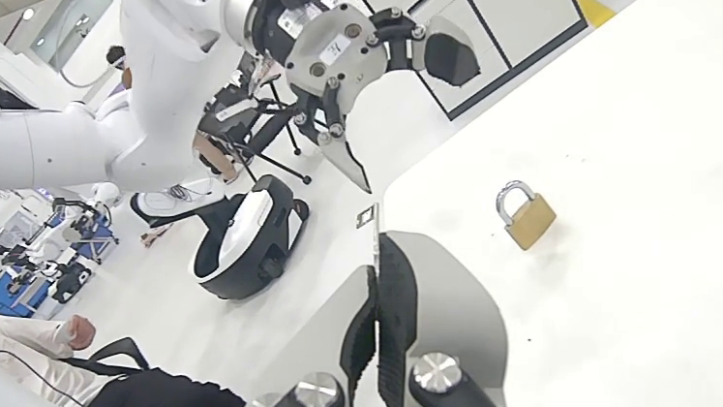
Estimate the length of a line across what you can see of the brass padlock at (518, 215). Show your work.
Actual size ≈ 4.2 cm
Opposite edges: (506, 228), (539, 195)
Size in pixels = √((539 - 506)² + (228 - 195)²) = 47 px
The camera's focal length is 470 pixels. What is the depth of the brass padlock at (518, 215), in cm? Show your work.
Distance = focal length · actual size / size in pixels = 470 · 4.2 / 47 = 42.0 cm
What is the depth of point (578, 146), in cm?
46.2
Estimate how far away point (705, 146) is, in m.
0.355
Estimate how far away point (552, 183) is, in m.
0.457
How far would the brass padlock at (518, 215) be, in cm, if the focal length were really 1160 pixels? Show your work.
Distance = focal length · actual size / size in pixels = 1160 · 4.2 / 47 = 103.7 cm
